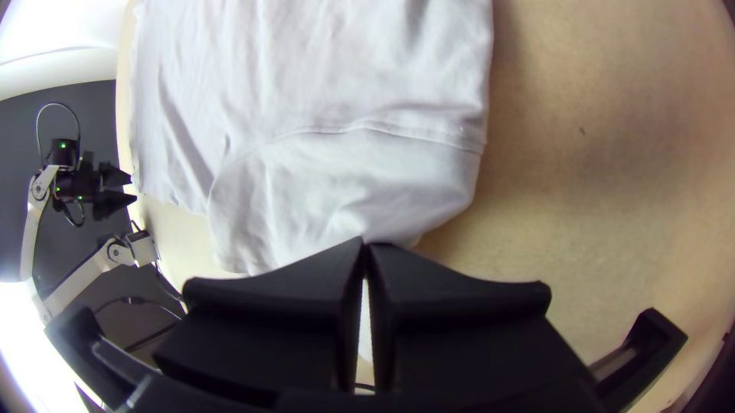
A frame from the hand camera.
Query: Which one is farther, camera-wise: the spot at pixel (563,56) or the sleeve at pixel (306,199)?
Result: The sleeve at pixel (306,199)
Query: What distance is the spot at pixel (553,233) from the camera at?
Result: 9.9 cm
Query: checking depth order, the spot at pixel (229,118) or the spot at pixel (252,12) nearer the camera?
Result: The spot at pixel (252,12)
